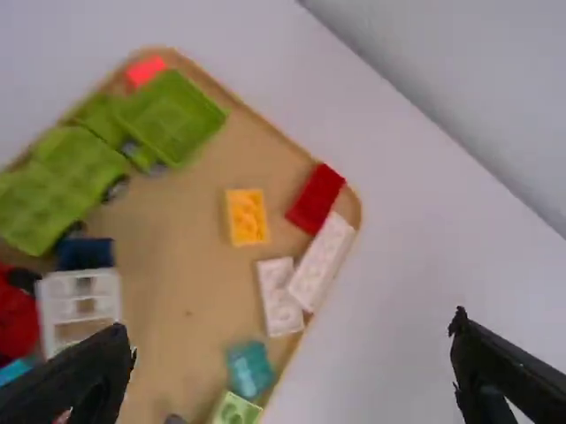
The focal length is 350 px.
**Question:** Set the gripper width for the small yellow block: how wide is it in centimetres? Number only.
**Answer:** 3.3

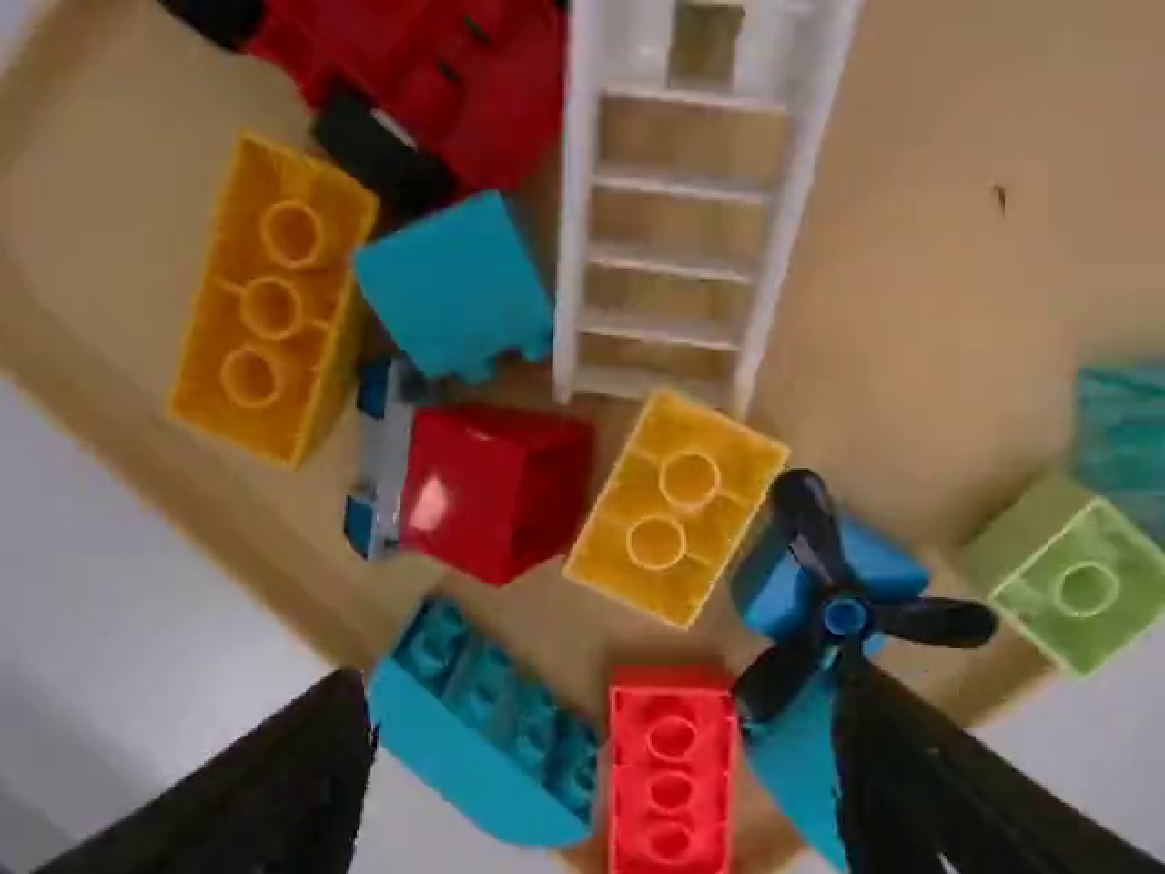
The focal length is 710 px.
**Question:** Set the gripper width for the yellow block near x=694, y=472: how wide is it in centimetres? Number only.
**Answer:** 3.1

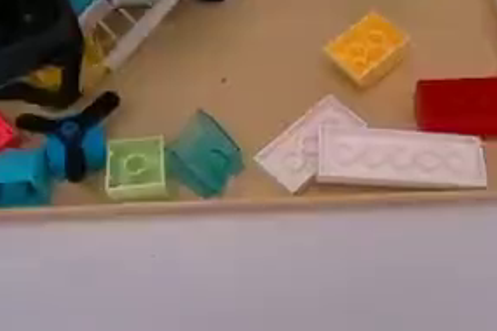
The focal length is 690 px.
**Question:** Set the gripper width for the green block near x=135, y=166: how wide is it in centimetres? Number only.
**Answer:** 3.3

